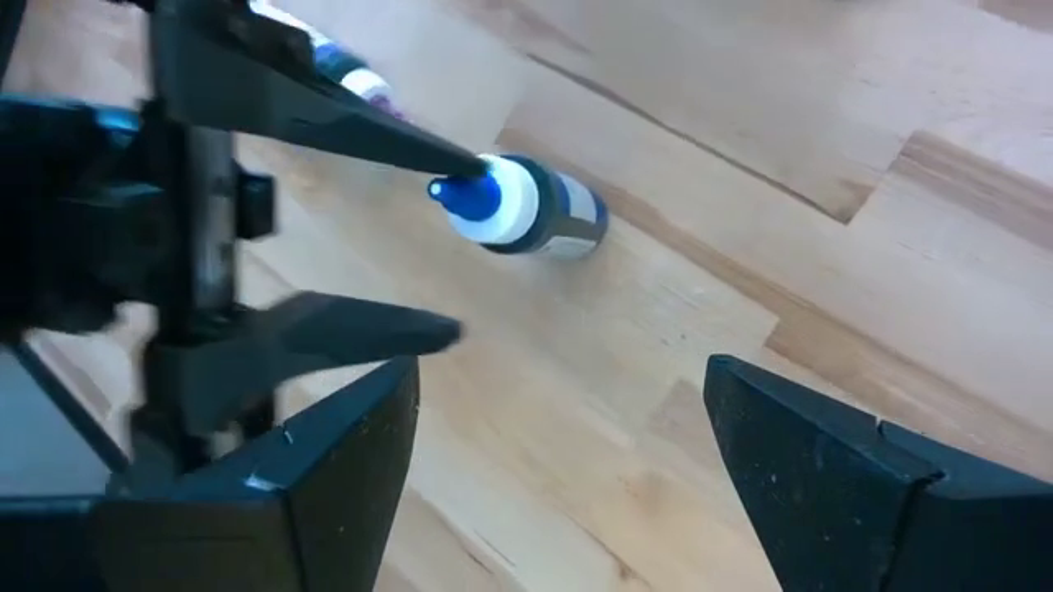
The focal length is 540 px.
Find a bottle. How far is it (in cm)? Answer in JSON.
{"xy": [524, 211], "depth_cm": 16.2}
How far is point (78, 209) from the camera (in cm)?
12.8
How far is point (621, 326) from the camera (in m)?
0.25
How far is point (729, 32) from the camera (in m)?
0.23
